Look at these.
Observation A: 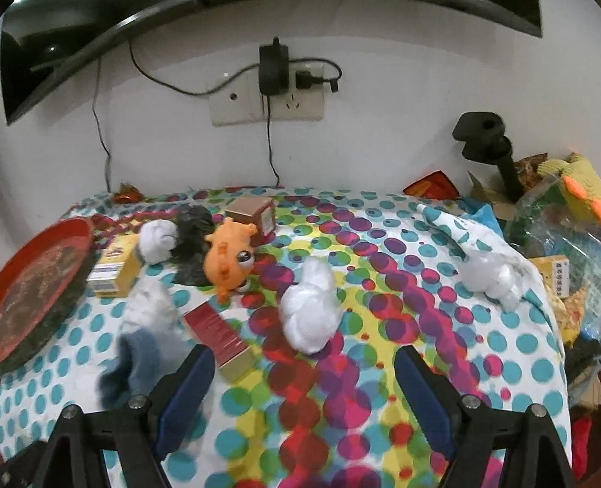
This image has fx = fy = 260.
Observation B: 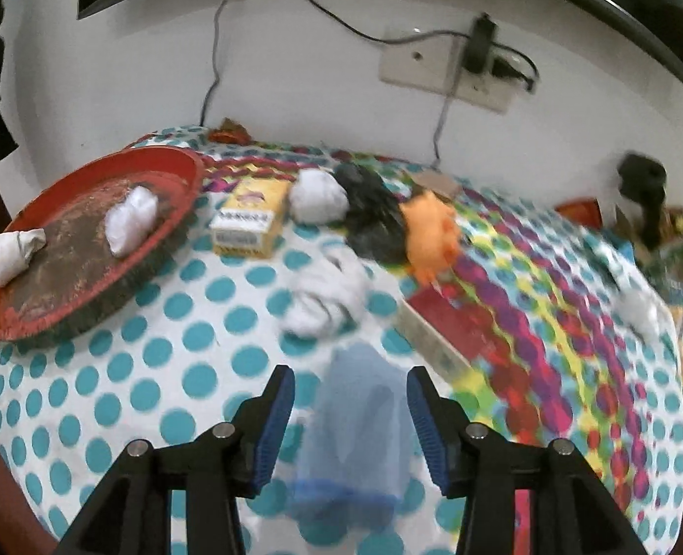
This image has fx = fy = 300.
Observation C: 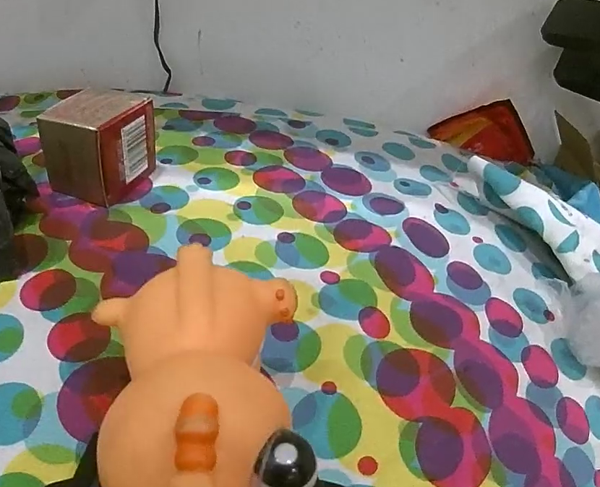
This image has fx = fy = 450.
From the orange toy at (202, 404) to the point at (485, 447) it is 115 mm.
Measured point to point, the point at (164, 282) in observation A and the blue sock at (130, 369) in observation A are 175 mm apart.
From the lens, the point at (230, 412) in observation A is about 157 mm away.
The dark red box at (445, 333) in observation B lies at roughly 173 mm from the camera.
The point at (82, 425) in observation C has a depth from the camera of 116 mm.
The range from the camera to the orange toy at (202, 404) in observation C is 76 mm.
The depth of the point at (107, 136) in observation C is 182 mm.
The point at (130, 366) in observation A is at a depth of 107 mm.
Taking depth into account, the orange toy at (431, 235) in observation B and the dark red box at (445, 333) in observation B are 78 mm apart.
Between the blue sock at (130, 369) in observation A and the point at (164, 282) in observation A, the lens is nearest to the blue sock at (130, 369) in observation A.
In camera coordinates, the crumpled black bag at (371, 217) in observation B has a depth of 263 mm.
